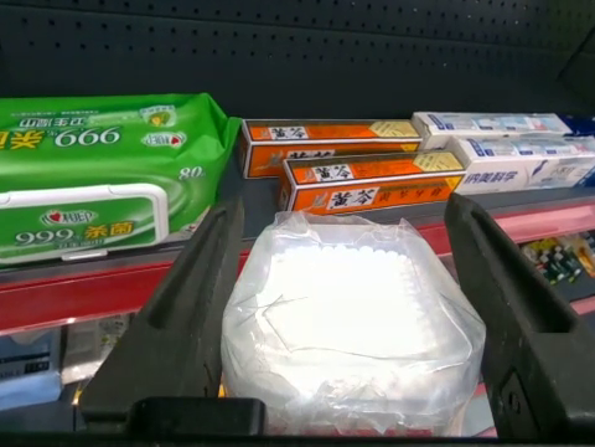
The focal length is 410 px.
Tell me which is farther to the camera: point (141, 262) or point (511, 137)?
point (511, 137)

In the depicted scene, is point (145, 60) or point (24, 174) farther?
point (145, 60)

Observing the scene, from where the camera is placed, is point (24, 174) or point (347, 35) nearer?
point (24, 174)

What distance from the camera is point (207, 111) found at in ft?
0.919

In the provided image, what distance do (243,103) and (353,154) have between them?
174mm

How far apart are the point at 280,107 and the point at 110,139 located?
0.963 ft

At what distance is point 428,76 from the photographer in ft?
2.067

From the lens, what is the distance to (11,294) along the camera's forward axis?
291 mm

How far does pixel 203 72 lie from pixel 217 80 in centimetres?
1.9

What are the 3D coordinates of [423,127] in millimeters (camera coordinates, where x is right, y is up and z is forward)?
(133, 101, 429)

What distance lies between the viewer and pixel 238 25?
50.5 centimetres

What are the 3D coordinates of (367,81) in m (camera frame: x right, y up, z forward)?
(0.100, 0.203, 0.582)

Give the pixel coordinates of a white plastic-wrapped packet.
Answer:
(348, 329)

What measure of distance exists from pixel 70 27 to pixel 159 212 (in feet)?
1.020

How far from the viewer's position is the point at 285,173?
0.352 m

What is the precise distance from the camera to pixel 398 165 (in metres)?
0.386

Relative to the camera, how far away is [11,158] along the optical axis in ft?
0.759

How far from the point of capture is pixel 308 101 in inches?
21.07
